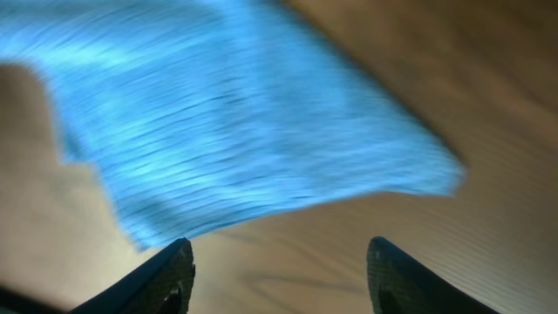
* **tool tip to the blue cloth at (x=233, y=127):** 13.0 centimeters
